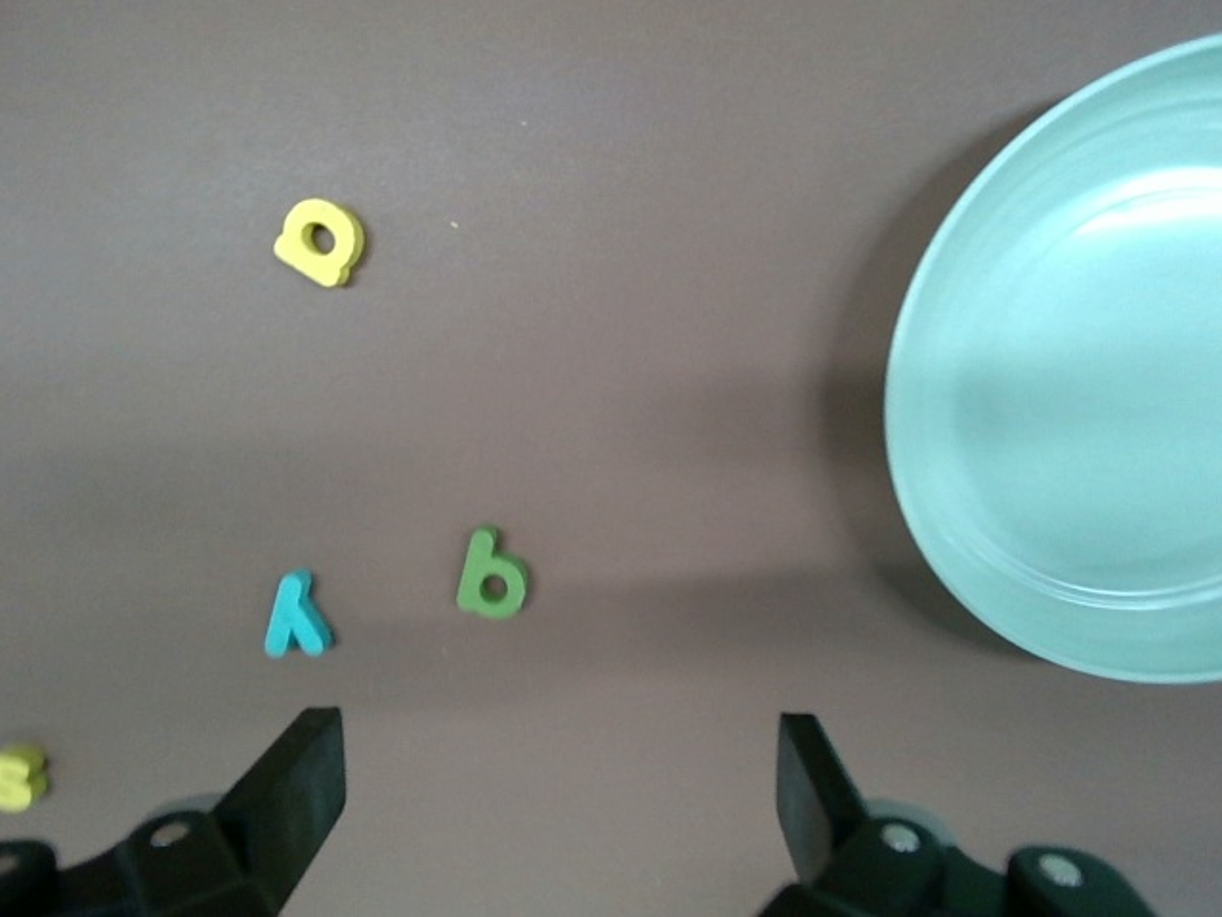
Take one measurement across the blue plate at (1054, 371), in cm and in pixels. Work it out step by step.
Real size: about 17.6 cm
Edge pixels: (1053, 107), (1053, 660)
Apparent size = 660 - 107 = 553 px
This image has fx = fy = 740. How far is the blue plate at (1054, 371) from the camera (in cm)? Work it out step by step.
Distance = focal length * real size / apparent size = 740 * 17.6 / 553 = 23.6 cm
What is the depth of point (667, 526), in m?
0.270
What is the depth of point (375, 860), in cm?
31.2
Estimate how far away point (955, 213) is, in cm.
21.5
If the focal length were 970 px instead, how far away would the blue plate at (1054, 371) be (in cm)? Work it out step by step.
Distance = focal length * real size / apparent size = 970 * 17.6 / 553 = 30.9 cm
